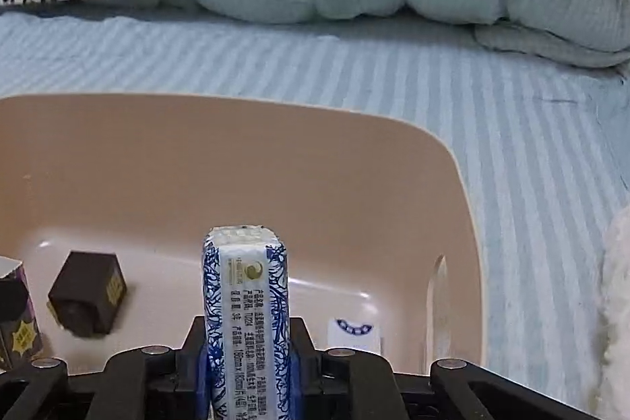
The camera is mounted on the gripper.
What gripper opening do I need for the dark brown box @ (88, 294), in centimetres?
4.3 cm

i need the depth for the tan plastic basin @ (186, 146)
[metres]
0.288 m

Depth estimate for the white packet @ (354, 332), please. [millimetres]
271 mm

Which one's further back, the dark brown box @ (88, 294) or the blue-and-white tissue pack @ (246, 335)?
the dark brown box

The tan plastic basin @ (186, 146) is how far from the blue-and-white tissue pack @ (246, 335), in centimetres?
19.7 cm

